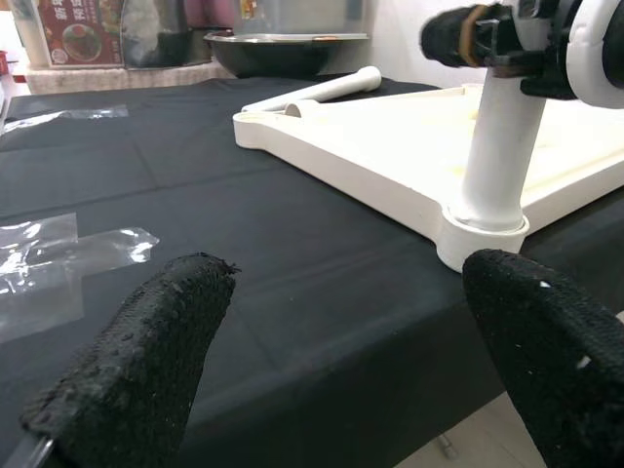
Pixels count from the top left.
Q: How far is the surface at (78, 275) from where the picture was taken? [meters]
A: 0.248 meters
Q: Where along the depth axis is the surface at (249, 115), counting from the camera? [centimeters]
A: 47.0 centimeters
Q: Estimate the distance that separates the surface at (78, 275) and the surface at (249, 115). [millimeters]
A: 286 millimeters
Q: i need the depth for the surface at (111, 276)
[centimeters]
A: 24.9 centimeters
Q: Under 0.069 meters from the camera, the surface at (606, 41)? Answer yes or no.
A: No
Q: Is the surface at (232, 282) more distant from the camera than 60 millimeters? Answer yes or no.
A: Yes
